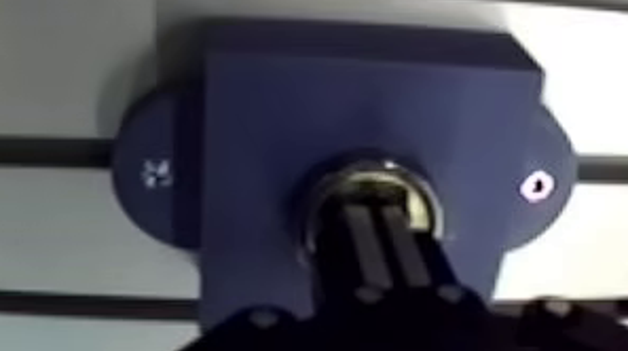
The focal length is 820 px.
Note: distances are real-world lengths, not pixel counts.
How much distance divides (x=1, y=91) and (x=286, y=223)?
0.077 m

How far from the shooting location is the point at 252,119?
17.2 cm

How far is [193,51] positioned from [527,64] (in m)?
0.078

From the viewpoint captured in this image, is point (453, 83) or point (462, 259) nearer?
point (453, 83)

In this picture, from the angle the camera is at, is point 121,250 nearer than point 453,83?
No

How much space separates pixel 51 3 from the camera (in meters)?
0.180

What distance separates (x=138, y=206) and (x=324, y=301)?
0.214 ft

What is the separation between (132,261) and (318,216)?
6.7 cm

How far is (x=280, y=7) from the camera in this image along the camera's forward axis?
18.6 centimetres

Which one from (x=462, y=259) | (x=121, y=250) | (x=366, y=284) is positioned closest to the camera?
(x=366, y=284)

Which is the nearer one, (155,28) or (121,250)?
(155,28)

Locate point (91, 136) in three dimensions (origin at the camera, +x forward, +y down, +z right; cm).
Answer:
(19.7, -1.0, -5.5)

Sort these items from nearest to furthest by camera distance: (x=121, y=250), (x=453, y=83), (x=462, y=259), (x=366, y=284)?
1. (x=366, y=284)
2. (x=453, y=83)
3. (x=462, y=259)
4. (x=121, y=250)

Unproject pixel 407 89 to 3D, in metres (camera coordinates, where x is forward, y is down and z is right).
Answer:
(0.173, -0.018, 0.020)

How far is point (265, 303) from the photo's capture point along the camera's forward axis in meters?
0.193

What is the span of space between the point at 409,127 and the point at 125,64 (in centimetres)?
6.9

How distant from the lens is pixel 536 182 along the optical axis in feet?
0.671

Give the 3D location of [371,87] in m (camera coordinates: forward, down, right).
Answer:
(0.172, -0.019, 0.012)

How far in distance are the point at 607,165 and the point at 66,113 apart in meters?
0.150

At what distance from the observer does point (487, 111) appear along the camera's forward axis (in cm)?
17.7

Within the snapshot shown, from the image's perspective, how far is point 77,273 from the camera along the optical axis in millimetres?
218

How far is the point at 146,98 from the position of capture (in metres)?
0.190

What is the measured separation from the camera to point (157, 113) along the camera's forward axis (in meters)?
0.185
